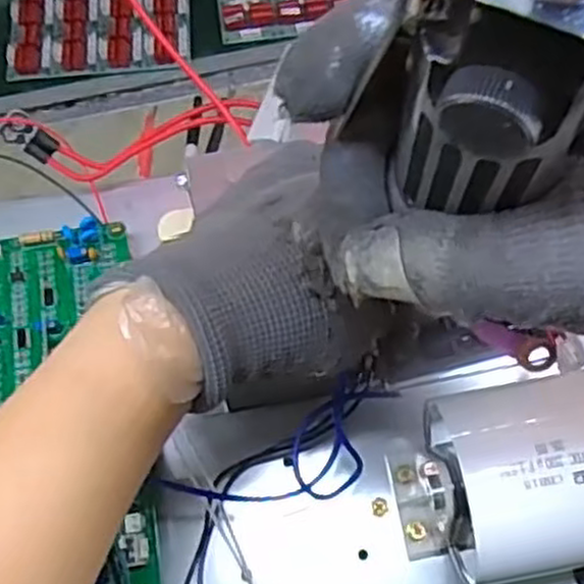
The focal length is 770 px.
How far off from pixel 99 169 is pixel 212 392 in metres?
0.213

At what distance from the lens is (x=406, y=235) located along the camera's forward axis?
0.175 metres

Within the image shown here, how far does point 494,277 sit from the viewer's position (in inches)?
6.52

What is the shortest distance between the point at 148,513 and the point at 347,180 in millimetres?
219

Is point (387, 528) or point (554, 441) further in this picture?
point (387, 528)

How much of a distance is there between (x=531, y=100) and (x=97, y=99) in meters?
0.693

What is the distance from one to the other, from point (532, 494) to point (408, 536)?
0.088 m

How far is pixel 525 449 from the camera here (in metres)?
0.297

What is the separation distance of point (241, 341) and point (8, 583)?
3.75 inches

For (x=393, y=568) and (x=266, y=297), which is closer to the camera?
(x=266, y=297)

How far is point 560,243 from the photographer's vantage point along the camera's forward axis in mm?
165

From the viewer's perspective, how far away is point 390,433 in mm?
374

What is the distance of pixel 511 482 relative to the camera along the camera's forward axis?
293 millimetres

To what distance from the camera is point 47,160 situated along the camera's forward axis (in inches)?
16.24

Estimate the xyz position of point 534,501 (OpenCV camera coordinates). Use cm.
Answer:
(9.2, 8.0, 29.2)

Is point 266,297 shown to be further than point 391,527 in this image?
No

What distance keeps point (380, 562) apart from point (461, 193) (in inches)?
9.50

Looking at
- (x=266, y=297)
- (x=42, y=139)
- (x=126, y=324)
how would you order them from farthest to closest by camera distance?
(x=42, y=139)
(x=266, y=297)
(x=126, y=324)

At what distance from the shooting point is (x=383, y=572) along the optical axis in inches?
14.10

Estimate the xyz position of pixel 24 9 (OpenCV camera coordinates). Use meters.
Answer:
(-0.270, -0.285, 0.772)

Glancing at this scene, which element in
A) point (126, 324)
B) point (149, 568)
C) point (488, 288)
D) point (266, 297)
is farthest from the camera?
point (149, 568)

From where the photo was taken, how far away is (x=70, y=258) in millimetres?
390

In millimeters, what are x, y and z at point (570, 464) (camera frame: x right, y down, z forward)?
(106, 66, 293)
